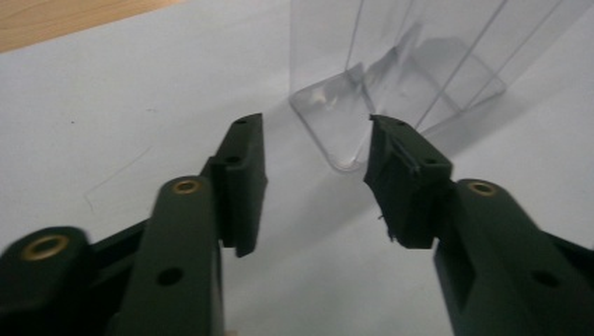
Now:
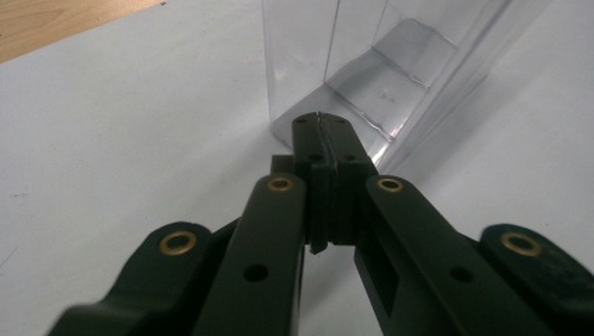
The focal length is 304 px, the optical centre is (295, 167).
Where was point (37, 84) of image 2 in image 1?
[164, 32]
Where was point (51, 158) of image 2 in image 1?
[174, 87]
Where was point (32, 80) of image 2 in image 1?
[161, 29]
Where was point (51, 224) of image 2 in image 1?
[174, 133]
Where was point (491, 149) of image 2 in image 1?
[536, 127]
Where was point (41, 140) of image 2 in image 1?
[167, 73]
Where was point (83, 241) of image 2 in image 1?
[198, 148]
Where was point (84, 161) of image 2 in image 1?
[199, 92]
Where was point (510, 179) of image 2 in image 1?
[552, 153]
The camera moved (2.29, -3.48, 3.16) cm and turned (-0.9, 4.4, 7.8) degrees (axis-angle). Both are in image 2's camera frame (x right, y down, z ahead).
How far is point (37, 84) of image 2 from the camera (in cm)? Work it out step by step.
Same point in image 1: (164, 32)
Lens distortion: small
With the camera's turn undone = (164, 32) rotated by (0.9, -4.4, -7.8) degrees = (116, 42)
Disparity in x = 116 - 37 = 79 px
Pixels from centre = 116 - 295 = -179 px
Depth = (focal length * move right - pixels from centre * move ahead) / disparity = (304 * 2.29 - (-179) * 3.16) / 79 = (696.16 - (-565.64)) / 79 = 1261.8 / 79 = 16.0 cm
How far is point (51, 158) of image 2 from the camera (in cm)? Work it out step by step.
Same point in image 1: (174, 87)
Lens distortion: small
With the camera's turn undone = (174, 87) rotated by (0.9, -4.4, -7.8) degrees = (135, 98)
Disparity in x = 135 - 51 = 84 px
Pixels from centre = 135 - 295 = -160 px
Depth = (focal length * move right - pixels from centre * move ahead) / disparity = (304 * 2.29 - (-160) * 3.16) / 84 = (696.16 - (-505.6)) / 84 = 1201.76 / 84 = 14.3 cm
